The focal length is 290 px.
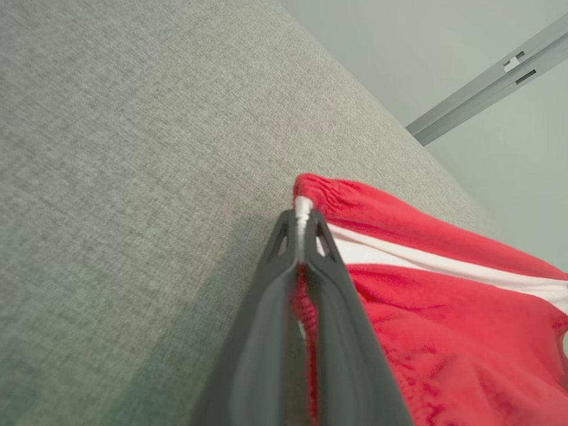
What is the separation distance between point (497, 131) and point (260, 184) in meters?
0.66

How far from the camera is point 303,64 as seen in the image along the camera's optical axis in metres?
0.23

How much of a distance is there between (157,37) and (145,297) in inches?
5.06

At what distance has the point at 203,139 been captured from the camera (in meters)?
0.13

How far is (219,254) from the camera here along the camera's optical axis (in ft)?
0.38

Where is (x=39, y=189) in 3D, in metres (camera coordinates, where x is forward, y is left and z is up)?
(0.090, 0.077, 0.007)

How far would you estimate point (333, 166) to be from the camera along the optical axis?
0.608 feet

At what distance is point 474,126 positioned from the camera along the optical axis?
0.60 metres

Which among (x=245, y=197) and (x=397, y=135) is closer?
(x=245, y=197)

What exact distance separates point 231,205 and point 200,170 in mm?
20

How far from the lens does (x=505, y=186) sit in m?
0.67

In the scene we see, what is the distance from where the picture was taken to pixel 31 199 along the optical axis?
8.8 cm

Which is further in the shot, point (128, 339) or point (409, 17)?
point (409, 17)

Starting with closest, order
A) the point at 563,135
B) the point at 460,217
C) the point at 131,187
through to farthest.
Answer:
the point at 131,187, the point at 460,217, the point at 563,135

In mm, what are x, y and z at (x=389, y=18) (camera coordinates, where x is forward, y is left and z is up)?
(497, -188, 350)

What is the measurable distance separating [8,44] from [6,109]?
0.03 m

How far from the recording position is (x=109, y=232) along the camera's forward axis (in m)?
0.10
